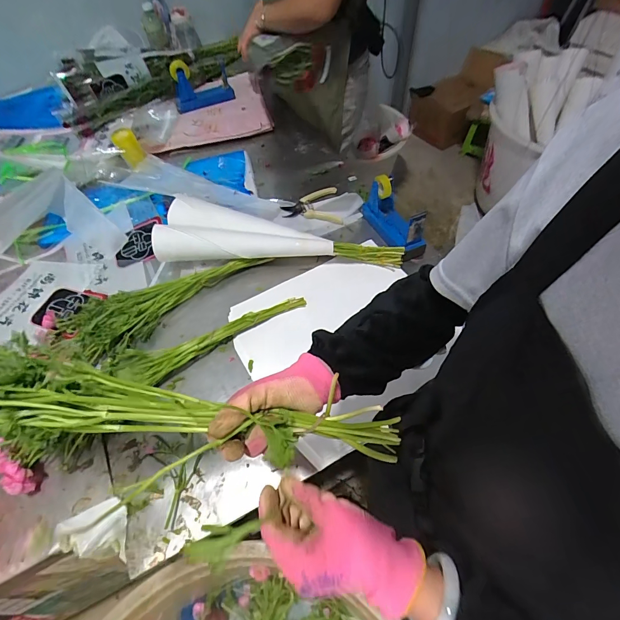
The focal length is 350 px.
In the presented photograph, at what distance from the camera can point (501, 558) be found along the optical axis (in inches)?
10.11

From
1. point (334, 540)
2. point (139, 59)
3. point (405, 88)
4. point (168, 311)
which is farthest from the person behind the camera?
point (405, 88)

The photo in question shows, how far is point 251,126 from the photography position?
131.9 cm

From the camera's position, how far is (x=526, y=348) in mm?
245

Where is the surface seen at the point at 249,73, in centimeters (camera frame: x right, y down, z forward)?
(-25.8, -100.6, 149.0)

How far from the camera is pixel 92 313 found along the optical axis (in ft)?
2.47

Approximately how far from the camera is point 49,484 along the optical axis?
0.60m

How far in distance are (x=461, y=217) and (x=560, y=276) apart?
2098 millimetres

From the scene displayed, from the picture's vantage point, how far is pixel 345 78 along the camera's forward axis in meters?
1.22

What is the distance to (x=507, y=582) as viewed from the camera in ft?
0.82

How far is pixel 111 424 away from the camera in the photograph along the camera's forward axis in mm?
341

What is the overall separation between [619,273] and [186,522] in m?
0.62

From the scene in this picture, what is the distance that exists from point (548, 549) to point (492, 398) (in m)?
0.10

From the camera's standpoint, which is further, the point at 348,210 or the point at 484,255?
the point at 348,210

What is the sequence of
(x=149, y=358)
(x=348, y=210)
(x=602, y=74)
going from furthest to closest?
(x=602, y=74) > (x=348, y=210) > (x=149, y=358)

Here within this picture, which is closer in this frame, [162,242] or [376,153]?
[162,242]

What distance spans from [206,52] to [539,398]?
5.574 feet

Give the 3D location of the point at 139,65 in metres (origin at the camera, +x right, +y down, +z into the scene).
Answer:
(-0.642, -0.922, 1.322)

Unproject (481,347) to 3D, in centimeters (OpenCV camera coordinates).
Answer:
(14.1, 3.1, 28.8)

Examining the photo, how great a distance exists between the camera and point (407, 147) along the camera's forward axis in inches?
79.65

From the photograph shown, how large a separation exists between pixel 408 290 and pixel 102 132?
52.25 inches

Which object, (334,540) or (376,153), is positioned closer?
(334,540)

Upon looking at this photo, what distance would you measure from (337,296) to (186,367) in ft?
1.21
